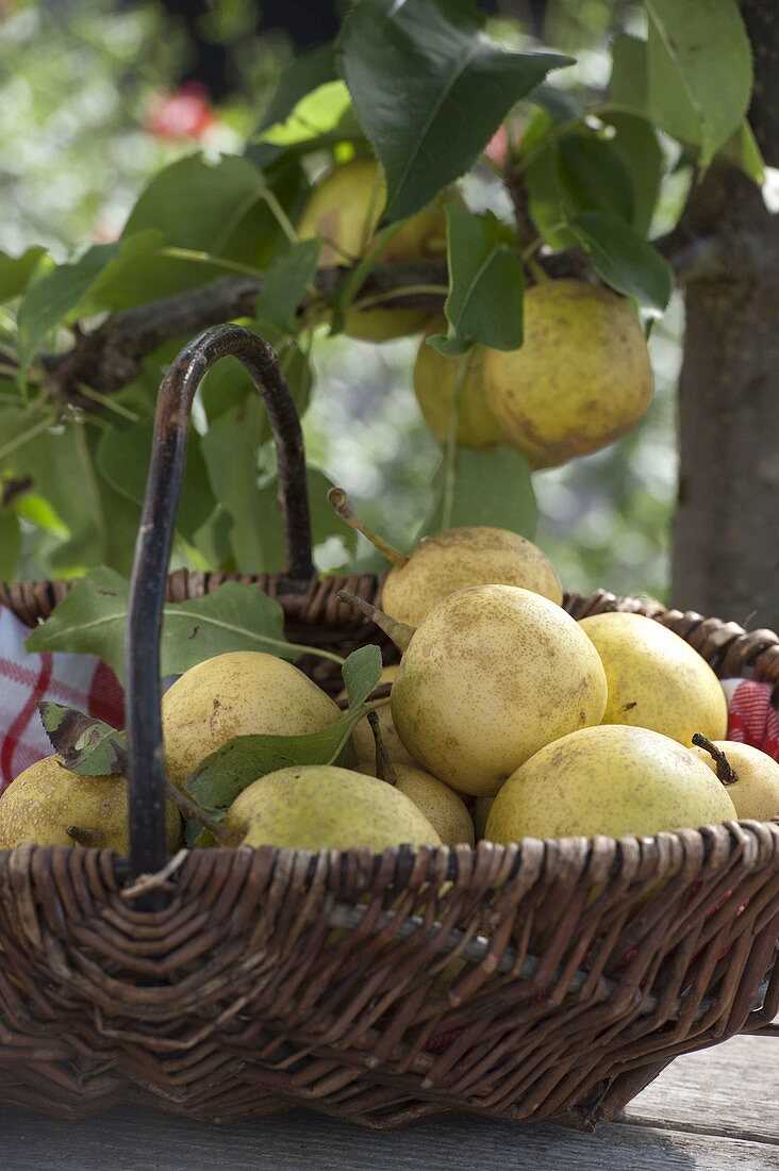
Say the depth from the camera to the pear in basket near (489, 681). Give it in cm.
approx. 60 centimetres
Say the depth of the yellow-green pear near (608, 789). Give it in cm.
approx. 56 centimetres
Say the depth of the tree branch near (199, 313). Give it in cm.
approx. 81 centimetres
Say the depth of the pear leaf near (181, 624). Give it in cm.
approx. 71 centimetres
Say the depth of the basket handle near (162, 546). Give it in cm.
approx. 54 centimetres
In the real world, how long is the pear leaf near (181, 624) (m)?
approx. 0.10 metres
